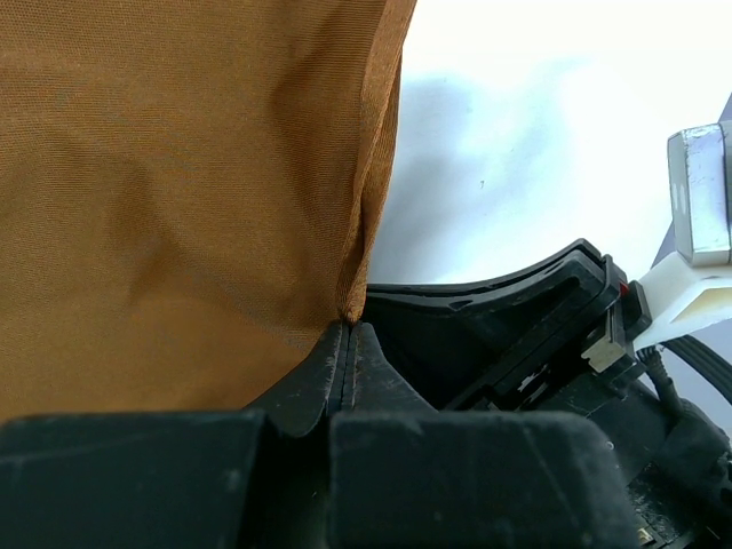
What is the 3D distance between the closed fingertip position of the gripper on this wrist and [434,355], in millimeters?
38

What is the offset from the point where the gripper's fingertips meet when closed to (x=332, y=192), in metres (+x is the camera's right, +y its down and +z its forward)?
(-0.008, -0.049, 0.015)

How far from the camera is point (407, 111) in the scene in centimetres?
18.7

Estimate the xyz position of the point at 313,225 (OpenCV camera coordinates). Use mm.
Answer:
(-21, -21, 170)

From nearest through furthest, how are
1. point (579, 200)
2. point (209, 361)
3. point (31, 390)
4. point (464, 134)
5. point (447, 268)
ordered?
point (31, 390), point (209, 361), point (464, 134), point (447, 268), point (579, 200)

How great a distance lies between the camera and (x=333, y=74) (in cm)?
14.5

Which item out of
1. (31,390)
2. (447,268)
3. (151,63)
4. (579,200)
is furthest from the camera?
(579,200)

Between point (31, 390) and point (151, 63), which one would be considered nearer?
point (151, 63)

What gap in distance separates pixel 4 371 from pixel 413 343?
13.7cm

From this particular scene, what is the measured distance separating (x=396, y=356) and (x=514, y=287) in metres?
0.05

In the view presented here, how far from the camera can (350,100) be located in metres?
0.15

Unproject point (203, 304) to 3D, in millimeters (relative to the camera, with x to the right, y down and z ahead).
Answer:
(-63, 9, 168)

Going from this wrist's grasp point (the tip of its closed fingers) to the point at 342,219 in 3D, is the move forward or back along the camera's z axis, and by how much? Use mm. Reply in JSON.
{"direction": "forward", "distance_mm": 20}

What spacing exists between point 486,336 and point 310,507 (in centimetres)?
10.5

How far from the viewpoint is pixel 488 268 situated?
0.29 metres

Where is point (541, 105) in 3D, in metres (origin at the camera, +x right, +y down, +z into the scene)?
(0.091, -0.092, 0.235)

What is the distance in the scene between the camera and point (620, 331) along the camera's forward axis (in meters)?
0.13

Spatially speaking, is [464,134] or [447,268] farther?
[447,268]

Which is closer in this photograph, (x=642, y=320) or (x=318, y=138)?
(x=642, y=320)

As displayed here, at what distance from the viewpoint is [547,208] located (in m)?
0.29

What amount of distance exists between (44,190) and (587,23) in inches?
9.68

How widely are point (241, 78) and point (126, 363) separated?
0.11 meters

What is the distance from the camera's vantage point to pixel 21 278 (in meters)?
0.13

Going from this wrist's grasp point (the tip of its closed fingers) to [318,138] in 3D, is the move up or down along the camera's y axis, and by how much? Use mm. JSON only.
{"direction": "up", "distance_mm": 65}

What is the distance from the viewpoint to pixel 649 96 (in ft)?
0.96

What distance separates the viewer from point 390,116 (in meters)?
0.15

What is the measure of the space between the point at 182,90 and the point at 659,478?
0.18 m
